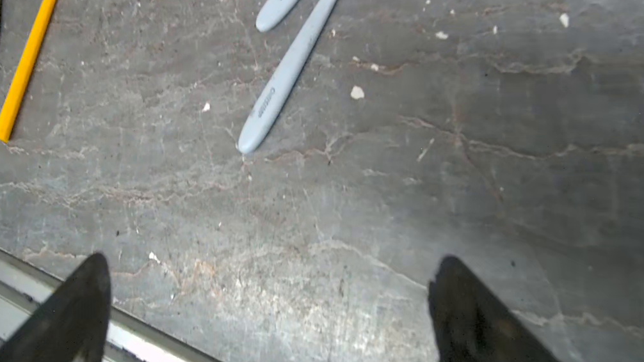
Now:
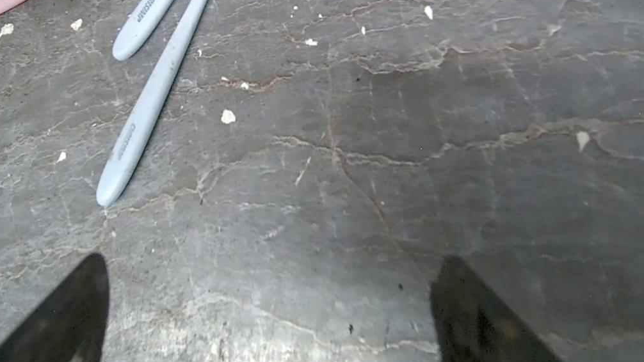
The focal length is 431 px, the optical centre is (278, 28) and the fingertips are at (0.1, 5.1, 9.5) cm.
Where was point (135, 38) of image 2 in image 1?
[276, 14]
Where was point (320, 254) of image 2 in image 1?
[437, 223]
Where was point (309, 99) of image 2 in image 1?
[436, 87]
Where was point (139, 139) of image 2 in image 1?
[277, 102]
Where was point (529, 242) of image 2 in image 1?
out of view
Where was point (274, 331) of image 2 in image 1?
[390, 281]
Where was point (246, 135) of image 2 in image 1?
[374, 111]
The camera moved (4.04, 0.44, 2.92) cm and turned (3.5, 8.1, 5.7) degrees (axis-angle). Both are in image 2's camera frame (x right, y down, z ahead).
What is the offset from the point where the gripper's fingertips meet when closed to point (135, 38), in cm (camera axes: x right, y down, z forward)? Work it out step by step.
In image 1: (276, 14)
Lens distortion: small
Corrected for the turn = (276, 14) rotated by (-3.5, -8.1, -5.7) degrees = (215, 44)
Disparity in x = 215 − 135 = 80 px
Pixels from centre = 215 − 278 = -63 px
Depth = (focal length × move right − pixels from centre × move ahead) ÷ disparity = (431 × 4.04 − (-63) × 2.92) ÷ 80 = (1741.24 − (-183.96)) ÷ 80 = 1925.2 ÷ 80 = 24.1 cm
Right of the camera = (x − centre x) × depth ÷ focal length = (135 − 278) × 24.1 ÷ 431 = -8.0 cm
Down from the camera = (y − centre y) × depth ÷ focal length = (38 − 28) × 24.1 ÷ 431 = 0.6 cm
Offset = (right, down, depth) − fingertips = (-8.0, 0.6, 24.1) − (0.1, 5.1, 9.5) = (-8.1, -4.5, 14.6) cm
Would the fingertips close on that exact spot? no
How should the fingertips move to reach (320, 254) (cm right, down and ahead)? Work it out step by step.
In image 1: (437, 223)
Lens distortion: small
Corrected for the turn = (437, 223) rotated by (-3.5, -8.1, -5.7) degrees = (394, 232)
Disparity in x = 394 − 320 = 74 px
Pixels from centre = 394 − 278 = 116 px
Depth = (focal length × move right − pixels from centre × move ahead) ÷ disparity = (431 × 4.04 − 116 × 2.92) ÷ 74 = (1741.24 − 338.72) ÷ 74 = 1402.52 ÷ 74 = 19.0 cm
Right of the camera ≈ 1.8 cm
Down from the camera ≈ 9.3 cm
Offset = (right, down, depth) − fingertips = (1.8, 9.3, 19.0) − (0.1, 5.1, 9.5) = (1.7, 4.2, 9.5) cm
Would the fingertips close on that exact spot? no
